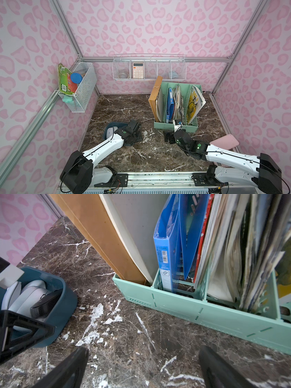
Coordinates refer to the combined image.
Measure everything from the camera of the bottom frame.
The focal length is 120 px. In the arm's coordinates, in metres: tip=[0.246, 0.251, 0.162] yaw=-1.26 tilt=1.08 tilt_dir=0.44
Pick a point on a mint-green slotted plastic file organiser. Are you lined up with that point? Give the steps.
Mint-green slotted plastic file organiser: pixel (210, 316)
Where the gripper would land if lowered vertically: (161, 364)
Error right in the picture ≈ 0.089 m
Error up in the picture ≈ 0.059 m
Picture right, in the arm's axes = (cos(yaw), sin(yaw)) = (cos(-1.26), sin(-1.26)) = (0.306, -0.952)
Picture up, in the arm's axes = (-sin(yaw), cos(yaw)) = (0.952, 0.306)
Move = error right * picture right + error up * picture up = 0.089 * (0.306, -0.952) + 0.059 * (0.952, 0.306) = (0.083, -0.067) m
New position = tip + move = (0.246, 0.251) + (0.083, -0.067) = (0.329, 0.184) m
Length of the move = sqrt(0.083^2 + (-0.067)^2) = 0.107 m
Lined up (within 0.02 m)? 0.107 >= 0.02, so no
